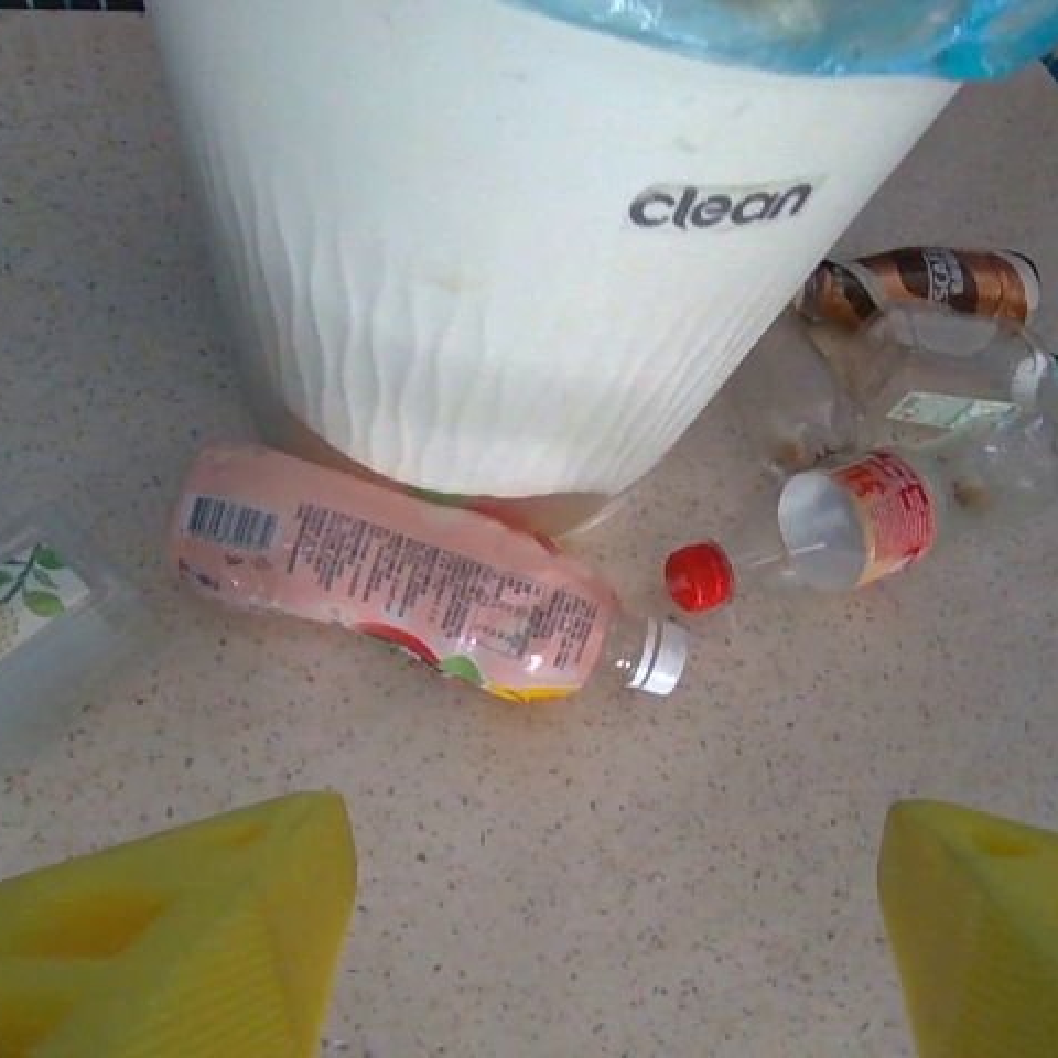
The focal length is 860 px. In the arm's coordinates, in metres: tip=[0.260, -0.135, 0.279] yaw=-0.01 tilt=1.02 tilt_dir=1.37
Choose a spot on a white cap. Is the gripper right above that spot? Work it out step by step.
White cap: at (668, 640)
Going straight down, the gripper lands at: (402, 961)
Offset right in the image ≈ 0.088 m
Offset up in the image ≈ 0.118 m
Image right, in the arm's axes = (cos(yaw), sin(yaw)) = (cos(-0.01), sin(-0.01)) = (1.000, -0.010)
Image up, in the arm's axes = (-sin(yaw), cos(yaw)) = (0.010, 1.000)
Move = offset right × image right + offset up × image up = 0.088 × (1.000, -0.010) + 0.118 × (0.010, 1.000) = (0.089, 0.117) m
Goal = tip + move = (0.260, -0.135) + (0.089, 0.117) = (0.349, -0.018) m
Length of the move = √(0.089² + 0.117²) = 0.147 m
Lined up (within 0.02 m)? 0.147 ≥ 0.02, so no
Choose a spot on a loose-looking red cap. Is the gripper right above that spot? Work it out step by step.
Loose-looking red cap: at (697, 571)
Going straight down, the gripper lands at: (402, 961)
Offset right in the image ≈ 0.104 m
Offset up in the image ≈ 0.154 m
Image right, in the arm's axes = (cos(yaw), sin(yaw)) = (cos(-0.01), sin(-0.01)) = (1.000, -0.010)
Image up, in the arm's axes = (-sin(yaw), cos(yaw)) = (0.010, 1.000)
Move = offset right × image right + offset up × image up = 0.104 × (1.000, -0.010) + 0.154 × (0.010, 1.000) = (0.106, 0.153) m
Goal = tip + move = (0.260, -0.135) + (0.106, 0.153) = (0.366, 0.018) m
Length of the move = √(0.106² + 0.153²) = 0.186 m
Lined up (within 0.02 m)? 0.186 ≥ 0.02, so no
